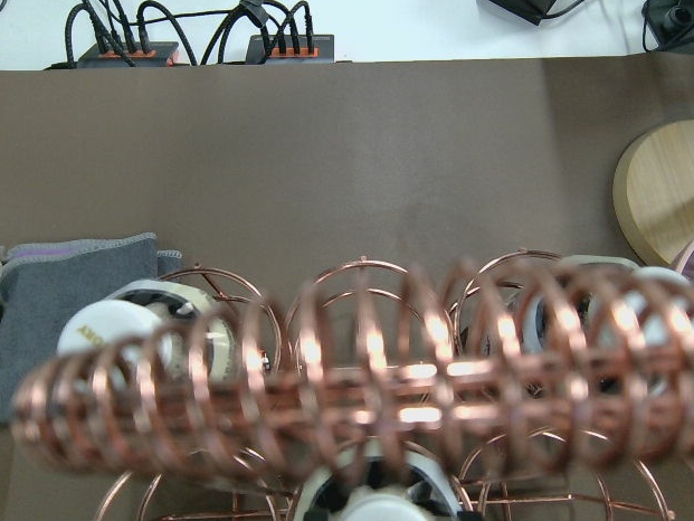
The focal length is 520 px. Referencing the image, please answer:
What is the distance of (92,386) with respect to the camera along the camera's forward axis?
149mm

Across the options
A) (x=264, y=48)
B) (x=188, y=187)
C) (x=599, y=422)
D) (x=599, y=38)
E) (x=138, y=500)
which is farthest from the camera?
(x=599, y=38)

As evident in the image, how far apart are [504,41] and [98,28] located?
0.433 meters

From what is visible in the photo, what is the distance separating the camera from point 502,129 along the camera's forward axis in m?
0.430

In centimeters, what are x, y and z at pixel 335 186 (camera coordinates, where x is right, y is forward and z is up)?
(-0.9, 41.2, 5.9)

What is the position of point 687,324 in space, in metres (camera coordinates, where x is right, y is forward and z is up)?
(0.096, 0.146, -0.018)

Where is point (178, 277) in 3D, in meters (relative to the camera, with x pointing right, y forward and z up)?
(-0.126, 0.386, -0.013)

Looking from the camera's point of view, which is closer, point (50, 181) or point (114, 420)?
point (114, 420)

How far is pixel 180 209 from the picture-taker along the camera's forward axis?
404 millimetres

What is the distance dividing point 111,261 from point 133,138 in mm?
110

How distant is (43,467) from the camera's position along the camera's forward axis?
0.345 meters

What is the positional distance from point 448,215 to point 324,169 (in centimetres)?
10.6

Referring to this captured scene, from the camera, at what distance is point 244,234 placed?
39.8 cm

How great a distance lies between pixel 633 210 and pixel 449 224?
0.139 meters

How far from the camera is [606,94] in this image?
44.0cm

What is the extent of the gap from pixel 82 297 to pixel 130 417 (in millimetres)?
258

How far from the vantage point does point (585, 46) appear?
0.585 m

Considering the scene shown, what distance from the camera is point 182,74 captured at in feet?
1.456

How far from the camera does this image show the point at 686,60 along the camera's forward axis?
17.76 inches

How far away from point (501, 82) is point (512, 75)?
0.041 feet

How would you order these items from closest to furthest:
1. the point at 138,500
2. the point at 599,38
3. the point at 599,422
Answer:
the point at 599,422
the point at 138,500
the point at 599,38

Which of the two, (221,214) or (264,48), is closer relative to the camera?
(221,214)

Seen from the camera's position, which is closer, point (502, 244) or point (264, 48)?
point (502, 244)
